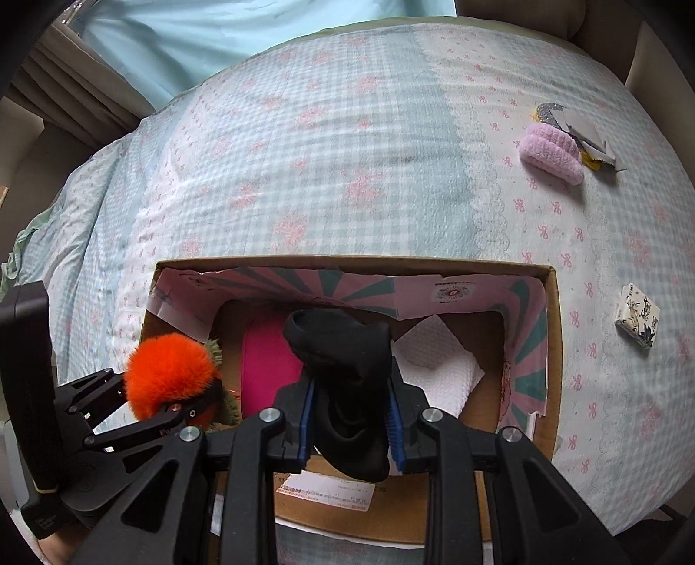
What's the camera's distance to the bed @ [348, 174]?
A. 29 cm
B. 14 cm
A.
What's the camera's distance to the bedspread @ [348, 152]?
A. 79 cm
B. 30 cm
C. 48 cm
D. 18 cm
B.
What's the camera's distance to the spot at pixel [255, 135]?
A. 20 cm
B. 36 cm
B.
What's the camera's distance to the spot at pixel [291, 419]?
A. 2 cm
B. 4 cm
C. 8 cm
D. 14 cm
C.
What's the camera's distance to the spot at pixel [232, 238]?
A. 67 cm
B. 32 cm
B.
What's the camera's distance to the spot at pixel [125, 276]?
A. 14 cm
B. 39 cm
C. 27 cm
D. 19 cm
B.
